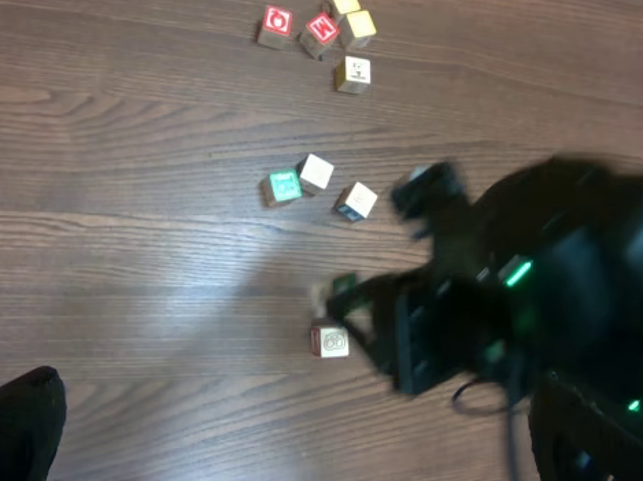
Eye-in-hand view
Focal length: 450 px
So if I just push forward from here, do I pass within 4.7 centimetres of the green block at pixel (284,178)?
No.
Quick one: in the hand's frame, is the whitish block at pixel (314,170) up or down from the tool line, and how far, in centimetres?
down: 7.5
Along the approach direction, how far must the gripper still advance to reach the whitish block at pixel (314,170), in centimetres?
38.5
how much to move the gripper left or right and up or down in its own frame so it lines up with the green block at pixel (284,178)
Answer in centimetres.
left: 0.7 and down: 7.9
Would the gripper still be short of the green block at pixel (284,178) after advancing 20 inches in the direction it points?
No.
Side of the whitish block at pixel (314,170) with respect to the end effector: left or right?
right
